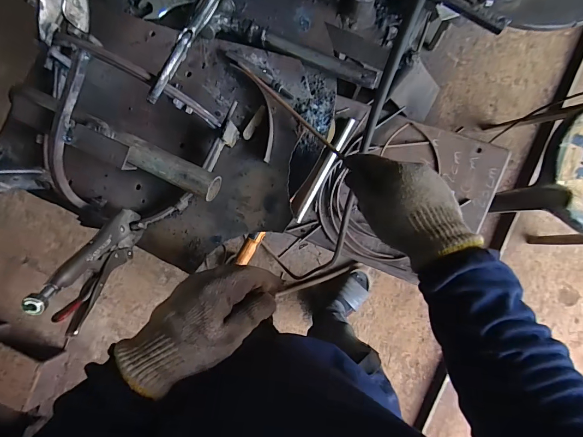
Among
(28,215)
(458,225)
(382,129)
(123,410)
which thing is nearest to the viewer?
(123,410)

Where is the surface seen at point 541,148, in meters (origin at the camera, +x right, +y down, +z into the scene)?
(0.850, -0.238, 1.144)

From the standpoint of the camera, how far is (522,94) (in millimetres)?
1169

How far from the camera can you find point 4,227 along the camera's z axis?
1397mm

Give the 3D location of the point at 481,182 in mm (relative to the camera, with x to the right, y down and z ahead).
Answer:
(383, -73, 680)

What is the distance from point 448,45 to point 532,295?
3.050 ft

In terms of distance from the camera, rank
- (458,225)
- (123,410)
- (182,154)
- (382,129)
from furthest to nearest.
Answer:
(382,129)
(182,154)
(458,225)
(123,410)

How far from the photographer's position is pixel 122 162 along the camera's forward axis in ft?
1.134

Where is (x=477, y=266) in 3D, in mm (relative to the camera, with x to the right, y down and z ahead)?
(157, 41, 285)

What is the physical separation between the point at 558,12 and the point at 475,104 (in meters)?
0.906

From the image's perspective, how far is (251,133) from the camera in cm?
42.4

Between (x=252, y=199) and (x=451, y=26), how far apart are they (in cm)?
119.0

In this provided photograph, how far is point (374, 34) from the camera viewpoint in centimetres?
45.8

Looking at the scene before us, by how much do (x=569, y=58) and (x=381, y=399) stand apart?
1348 millimetres

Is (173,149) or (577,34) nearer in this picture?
(173,149)

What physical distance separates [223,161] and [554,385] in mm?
389

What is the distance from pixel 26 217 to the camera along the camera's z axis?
1389 millimetres

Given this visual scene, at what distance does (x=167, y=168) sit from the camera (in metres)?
0.390

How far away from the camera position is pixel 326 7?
465mm

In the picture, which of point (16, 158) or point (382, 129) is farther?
point (382, 129)

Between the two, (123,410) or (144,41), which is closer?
(123,410)

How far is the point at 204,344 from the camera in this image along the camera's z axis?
29.9cm

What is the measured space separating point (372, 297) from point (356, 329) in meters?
0.129
